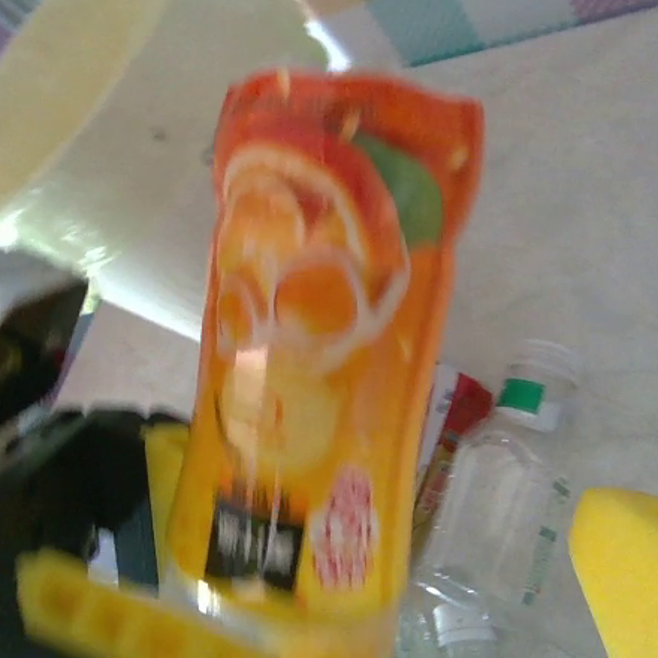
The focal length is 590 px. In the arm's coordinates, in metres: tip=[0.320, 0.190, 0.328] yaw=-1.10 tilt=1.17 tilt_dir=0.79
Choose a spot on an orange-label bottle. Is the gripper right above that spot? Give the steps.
Orange-label bottle: pixel (344, 175)
Where the gripper would land: (643, 647)
Gap right in the picture ≈ 0.018 m (as if seen from straight overhead; perspective puts the point's pixel left of the landing spot)
Gap up in the picture ≈ 0.067 m
Picture right, in the arm's axes = (cos(yaw), sin(yaw)) = (cos(-1.10), sin(-1.10)) = (0.454, -0.891)
Picture up, in the arm's axes = (-sin(yaw), cos(yaw)) = (0.891, 0.454)
Move = gap right * picture right + gap up * picture up = 0.018 * (0.454, -0.891) + 0.067 * (0.891, 0.454) = (0.068, 0.014) m
New position = tip + move = (0.320, 0.190) + (0.068, 0.014) = (0.388, 0.204) m
Distance to move = sqrt(0.068^2 + 0.014^2) = 0.069 m
Lined up (within 0.02 m)? 0.069 >= 0.02, so no
